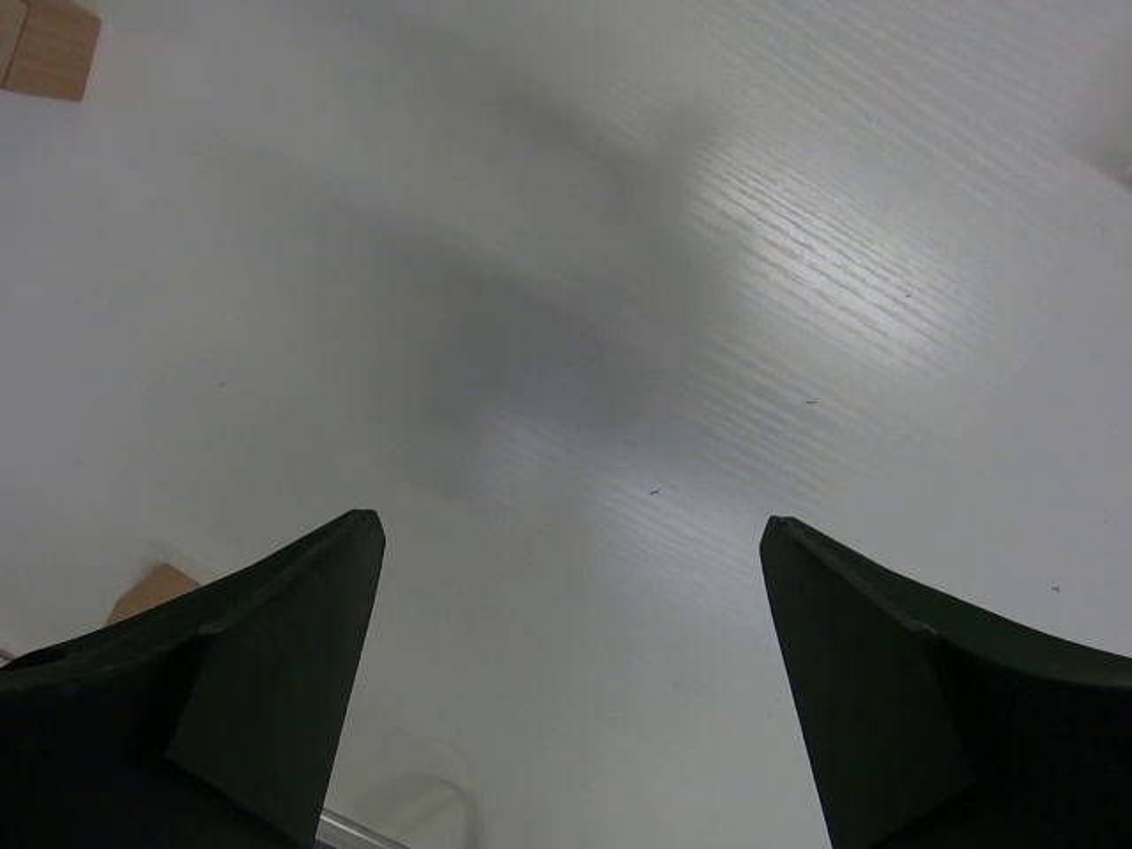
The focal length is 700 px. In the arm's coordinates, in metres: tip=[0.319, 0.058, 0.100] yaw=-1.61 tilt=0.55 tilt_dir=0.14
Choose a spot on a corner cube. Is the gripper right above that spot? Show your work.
Corner cube: at (45, 45)
Spot straight below the gripper: (603, 396)
Offset right in the picture: about -0.180 m
Offset up in the picture: about 0.118 m
Picture right, in the arm's axes = (cos(yaw), sin(yaw)) = (cos(-1.61), sin(-1.61)) = (-0.039, -0.999)
Picture up, in the arm's axes = (-sin(yaw), cos(yaw)) = (0.999, -0.039)
Move = offset right * picture right + offset up * picture up = -0.180 * (-0.039, -0.999) + 0.118 * (0.999, -0.039) = (0.125, 0.175) m
New position = tip + move = (0.319, 0.058) + (0.125, 0.175) = (0.444, 0.233) m
Distance to move = sqrt(0.125^2 + 0.175^2) = 0.215 m
Lined up (within 0.02 m)? 0.215 >= 0.02, so no
